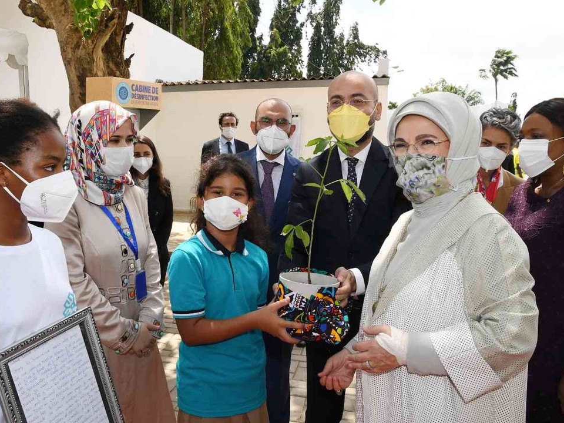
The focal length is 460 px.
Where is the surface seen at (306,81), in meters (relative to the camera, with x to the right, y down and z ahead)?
(0.66, -3.50, 12.56)

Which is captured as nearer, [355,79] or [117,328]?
[117,328]

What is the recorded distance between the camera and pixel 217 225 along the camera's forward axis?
2176mm

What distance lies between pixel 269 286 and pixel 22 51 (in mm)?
4100

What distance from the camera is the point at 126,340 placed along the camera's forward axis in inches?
81.2

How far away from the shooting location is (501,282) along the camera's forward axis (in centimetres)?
146

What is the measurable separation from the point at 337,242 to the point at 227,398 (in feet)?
3.10

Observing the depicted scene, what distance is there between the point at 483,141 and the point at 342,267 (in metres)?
2.03

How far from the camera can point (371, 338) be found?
1.69 metres

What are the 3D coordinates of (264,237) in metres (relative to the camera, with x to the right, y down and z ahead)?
(-0.10, 0.14, 2.55)

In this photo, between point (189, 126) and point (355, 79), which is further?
point (189, 126)

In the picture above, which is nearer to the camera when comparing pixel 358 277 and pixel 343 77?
pixel 358 277

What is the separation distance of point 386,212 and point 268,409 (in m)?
1.43

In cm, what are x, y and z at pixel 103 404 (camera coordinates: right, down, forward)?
(-51, 56, 130)

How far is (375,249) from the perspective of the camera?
248 cm

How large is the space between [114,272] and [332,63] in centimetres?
3413

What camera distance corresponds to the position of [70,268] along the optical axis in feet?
6.32

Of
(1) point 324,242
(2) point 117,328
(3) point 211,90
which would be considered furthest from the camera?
(3) point 211,90

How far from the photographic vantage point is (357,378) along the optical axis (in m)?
1.92

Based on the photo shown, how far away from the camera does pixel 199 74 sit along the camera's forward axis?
55.1 feet

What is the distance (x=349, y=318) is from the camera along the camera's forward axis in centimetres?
242

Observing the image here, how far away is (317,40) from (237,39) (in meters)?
15.7

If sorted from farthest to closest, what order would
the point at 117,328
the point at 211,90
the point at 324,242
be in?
the point at 211,90 → the point at 324,242 → the point at 117,328
